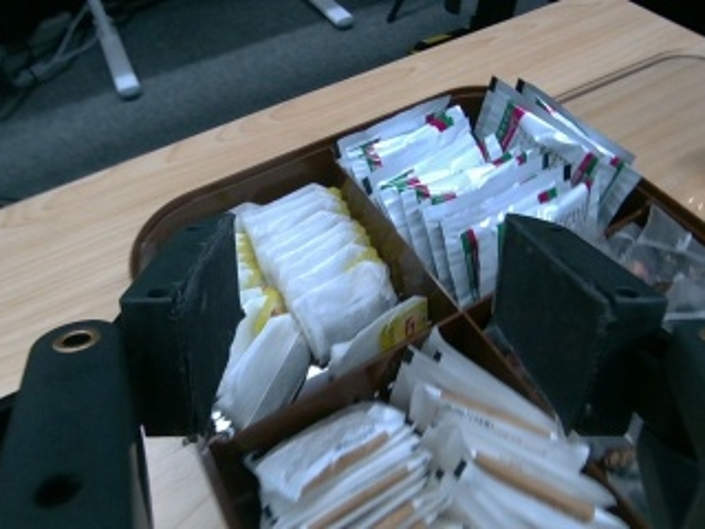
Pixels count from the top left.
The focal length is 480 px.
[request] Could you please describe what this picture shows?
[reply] A black two-fingered gripper is positioned over a brown divided tray of packets and sachets on a light wooden table.
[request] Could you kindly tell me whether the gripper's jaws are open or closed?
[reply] The gripper's jaws are open.
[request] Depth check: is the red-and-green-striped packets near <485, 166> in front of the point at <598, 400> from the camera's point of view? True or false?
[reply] False
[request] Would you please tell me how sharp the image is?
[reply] Somewhat soft and grainy.
